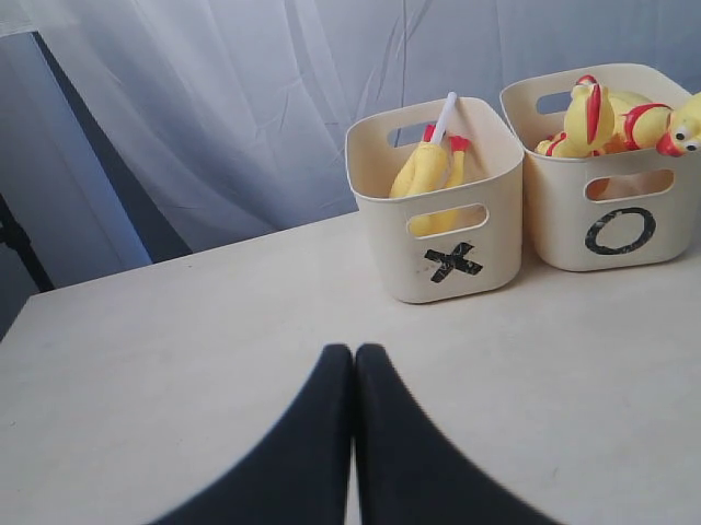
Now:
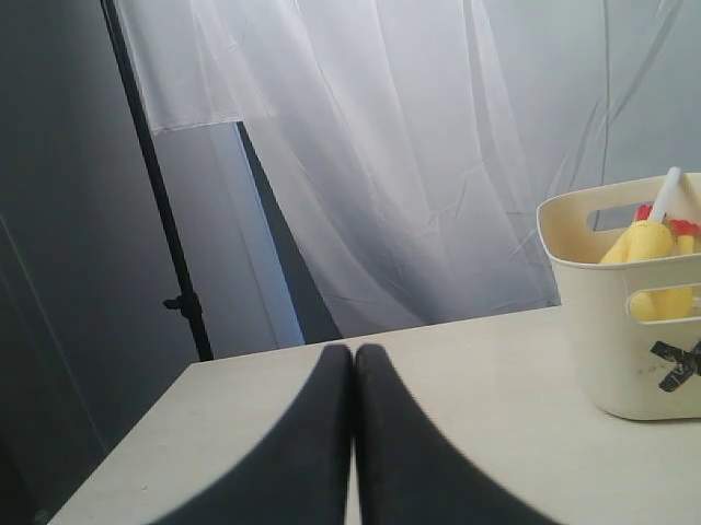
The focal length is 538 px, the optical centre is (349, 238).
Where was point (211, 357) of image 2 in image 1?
[51, 283]
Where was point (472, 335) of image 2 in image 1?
[301, 242]
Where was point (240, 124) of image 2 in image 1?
[36, 34]
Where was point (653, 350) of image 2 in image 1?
[426, 256]
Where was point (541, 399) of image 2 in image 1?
[353, 295]
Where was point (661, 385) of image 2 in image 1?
[432, 279]
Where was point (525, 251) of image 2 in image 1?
[343, 156]
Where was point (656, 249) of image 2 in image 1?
[434, 171]
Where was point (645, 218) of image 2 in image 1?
[428, 140]
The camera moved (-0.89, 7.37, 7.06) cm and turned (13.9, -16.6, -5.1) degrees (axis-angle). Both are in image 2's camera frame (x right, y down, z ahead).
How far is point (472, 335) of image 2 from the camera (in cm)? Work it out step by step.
In image 1: (301, 242)
Lens distortion: small
Without the rotation = (301, 242) rotated by (-13.9, 16.6, 5.1) degrees = (454, 380)
Parallax in y = 380 − 335 = 45 px
Pixels from centre = 380 − 238 = 142 px
Depth = (focal length × move down − pixels from centre × move ahead) ÷ parallax = (538 × 7.37 − 142 × 7.06) ÷ 45 = (3965.06 − 1002.52) ÷ 45 = 2962.54 ÷ 45 = 65.8 cm
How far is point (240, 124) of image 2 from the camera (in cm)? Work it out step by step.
In image 1: (36, 34)
Lens distortion: small
Without the rotation = (36, 34) rotated by (-13.9, 16.6, 5.1) degrees = (241, 171)
Parallax in y = 171 − 124 = 47 px
Pixels from centre = 171 − 238 = -67 px
Depth = (focal length × move down − pixels from centre × move ahead) ÷ parallax = (538 × 7.37 − (-67) × 7.06) ÷ 47 = (3965.06 − (-473.02)) ÷ 47 = 4438.08 ÷ 47 = 94.4 cm
